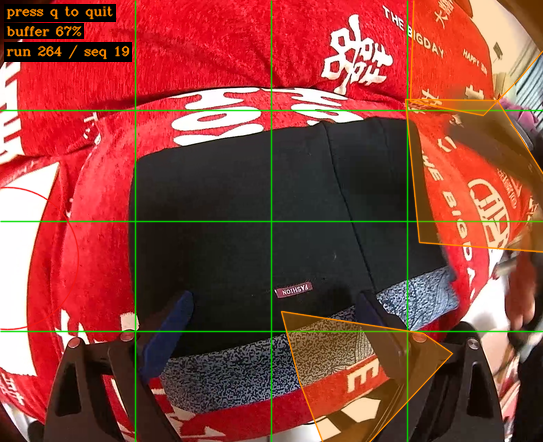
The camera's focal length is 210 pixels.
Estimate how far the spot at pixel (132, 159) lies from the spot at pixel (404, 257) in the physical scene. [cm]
32.3

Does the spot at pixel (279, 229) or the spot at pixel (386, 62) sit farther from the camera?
spot at pixel (386, 62)

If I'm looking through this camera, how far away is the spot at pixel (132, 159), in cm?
23.5

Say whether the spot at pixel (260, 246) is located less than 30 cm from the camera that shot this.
Yes.

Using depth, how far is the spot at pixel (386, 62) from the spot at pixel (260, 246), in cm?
51.7

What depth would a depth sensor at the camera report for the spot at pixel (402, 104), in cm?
47.1

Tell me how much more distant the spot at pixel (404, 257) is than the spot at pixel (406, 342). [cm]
8.1

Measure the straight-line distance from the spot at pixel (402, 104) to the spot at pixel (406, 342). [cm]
65.7

